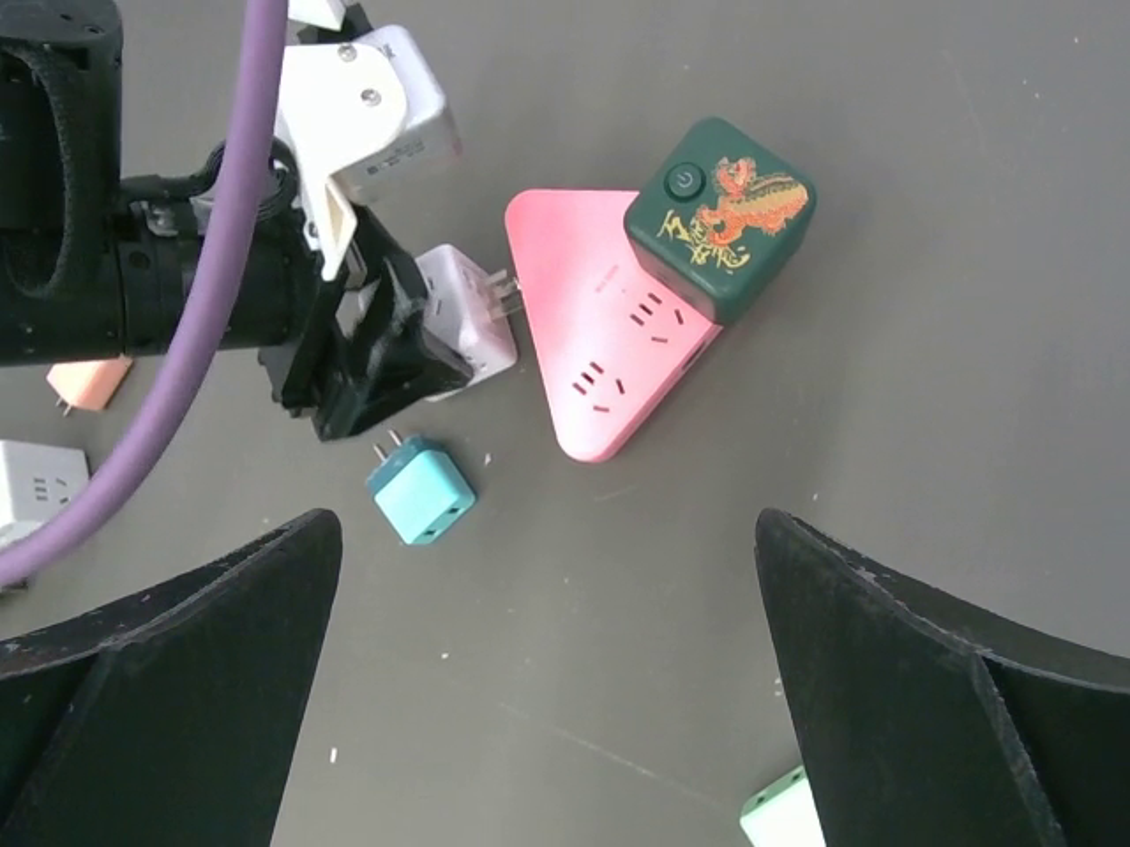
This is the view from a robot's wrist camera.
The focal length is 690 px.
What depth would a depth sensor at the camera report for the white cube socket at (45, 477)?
About 45.8 cm.

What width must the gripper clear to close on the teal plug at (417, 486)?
That'd be about 4.4 cm.

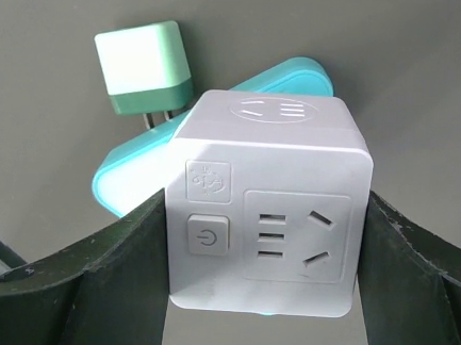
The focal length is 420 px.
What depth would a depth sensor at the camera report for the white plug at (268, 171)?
About 11.4 cm.

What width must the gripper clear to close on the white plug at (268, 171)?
That'd be about 5.6 cm.

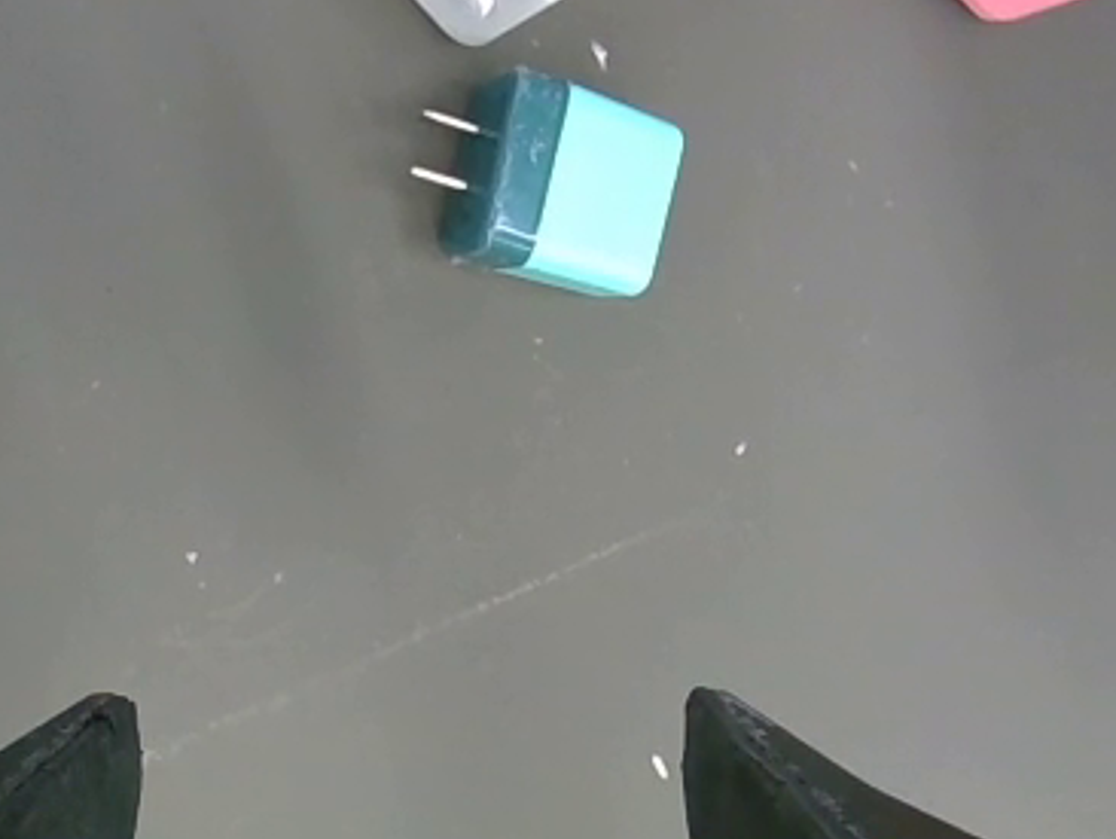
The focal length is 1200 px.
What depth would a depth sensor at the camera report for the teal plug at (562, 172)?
About 26.2 cm.

